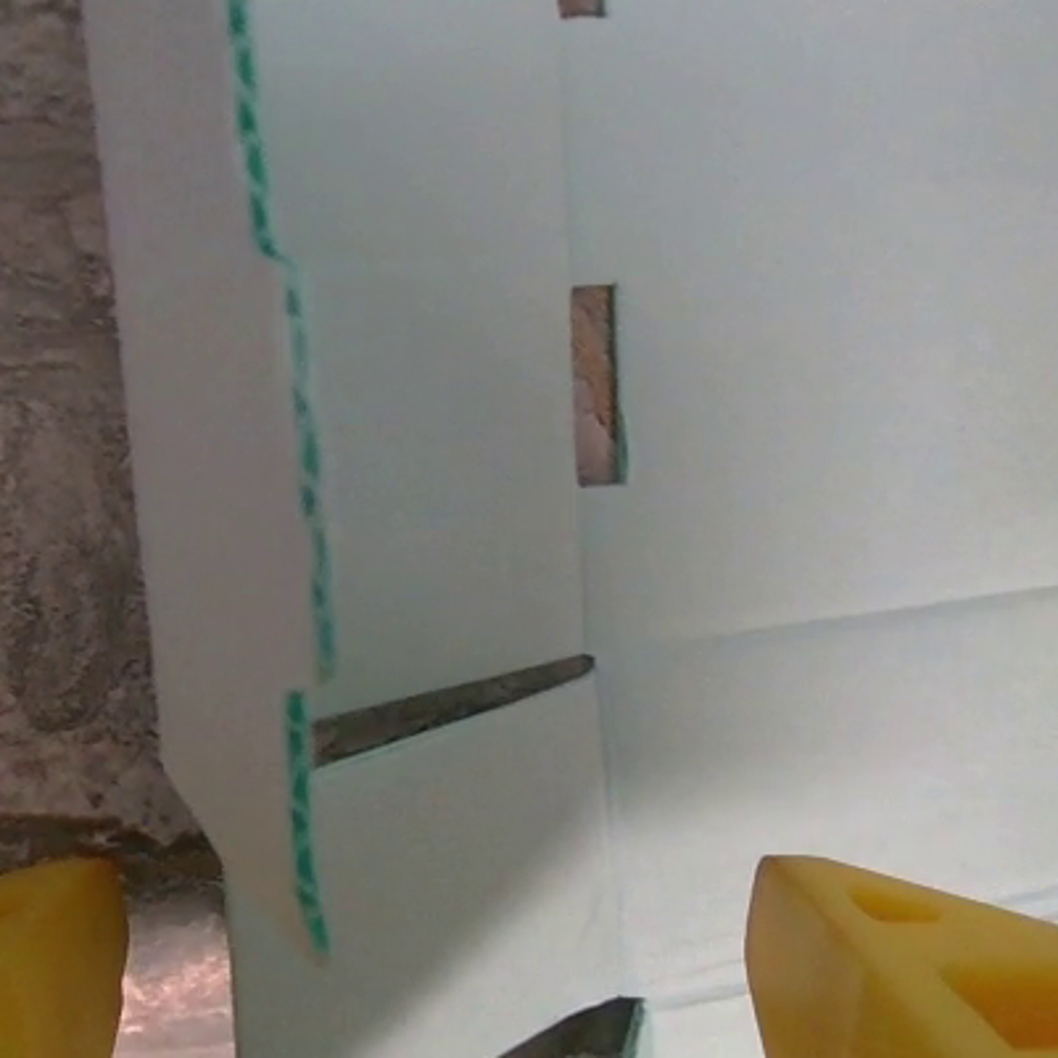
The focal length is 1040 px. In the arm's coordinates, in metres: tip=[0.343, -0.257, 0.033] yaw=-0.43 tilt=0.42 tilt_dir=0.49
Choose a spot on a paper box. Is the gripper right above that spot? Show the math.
Paper box: pixel (895, 162)
Where the gripper would land: (421, 899)
Error right in the image ≈ 0.054 m
Error up in the image ≈ 0.071 m
Image right, in the arm's axes = (cos(yaw), sin(yaw)) = (cos(-0.43), sin(-0.43)) = (0.909, -0.417)
Image up, in the arm's axes = (-sin(yaw), cos(yaw)) = (0.417, 0.909)
Move = error right × image right + error up × image up = 0.054 × (0.909, -0.417) + 0.071 × (0.417, 0.909) = (0.079, 0.042) m
Goal = tip + move = (0.343, -0.257) + (0.079, 0.042) = (0.422, -0.215) m
Length of the move = √(0.079² + 0.042²) = 0.089 m
Lined up (within 0.02 m)? 0.089 ≥ 0.02, so no
